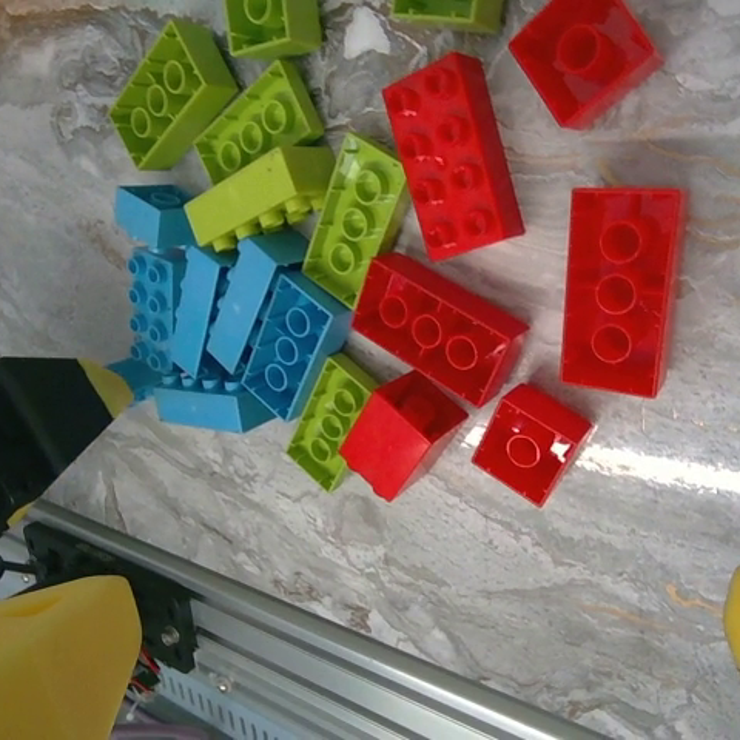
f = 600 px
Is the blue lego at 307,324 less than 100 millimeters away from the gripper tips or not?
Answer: no
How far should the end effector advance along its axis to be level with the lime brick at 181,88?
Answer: 21.5 centimeters
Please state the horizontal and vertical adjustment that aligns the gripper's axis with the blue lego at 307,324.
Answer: 5.2 centimeters left, 2.3 centimeters down
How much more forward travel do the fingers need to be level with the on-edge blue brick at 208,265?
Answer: 19.2 centimeters
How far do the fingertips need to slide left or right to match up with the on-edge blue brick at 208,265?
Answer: 9.6 centimeters left
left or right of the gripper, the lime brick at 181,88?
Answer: left
